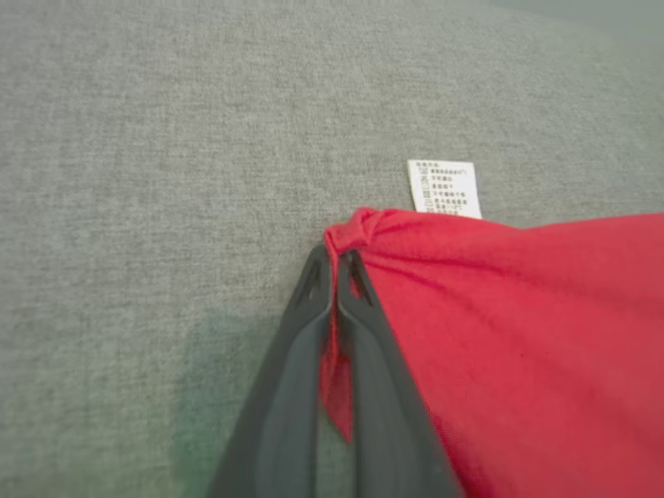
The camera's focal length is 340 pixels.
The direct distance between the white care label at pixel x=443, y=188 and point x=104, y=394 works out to 11.7 centimeters.
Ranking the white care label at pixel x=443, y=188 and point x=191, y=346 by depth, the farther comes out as the white care label at pixel x=443, y=188.
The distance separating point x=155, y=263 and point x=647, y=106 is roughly 24.6 centimeters.
